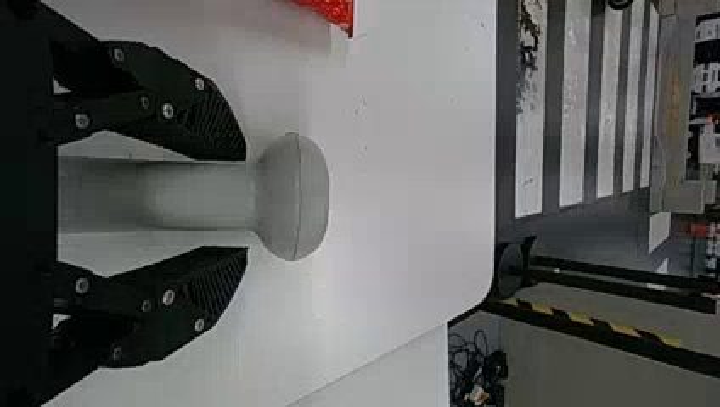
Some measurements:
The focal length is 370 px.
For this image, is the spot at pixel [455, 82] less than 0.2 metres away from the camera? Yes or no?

no

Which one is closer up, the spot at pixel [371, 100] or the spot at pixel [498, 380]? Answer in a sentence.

From the camera's viewpoint, the closer of the spot at pixel [371, 100] and the spot at pixel [498, 380] is the spot at pixel [371, 100].

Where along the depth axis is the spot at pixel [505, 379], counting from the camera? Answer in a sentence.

As far as I can tell, the spot at pixel [505, 379] is 2.02 metres from the camera.

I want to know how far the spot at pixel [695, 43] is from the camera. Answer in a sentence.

The spot at pixel [695, 43] is at a depth of 6.35 metres.

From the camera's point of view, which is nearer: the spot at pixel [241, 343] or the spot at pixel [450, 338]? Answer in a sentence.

For the spot at pixel [241, 343] versus the spot at pixel [450, 338], closer to the camera is the spot at pixel [241, 343].

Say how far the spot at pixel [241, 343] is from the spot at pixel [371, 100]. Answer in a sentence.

The vector from the spot at pixel [241, 343] to the spot at pixel [371, 100] has a length of 0.20 metres.

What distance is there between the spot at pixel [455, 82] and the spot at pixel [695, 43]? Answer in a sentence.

A string stretched from the spot at pixel [455, 82] to the spot at pixel [695, 43] would measure 8.61 metres.

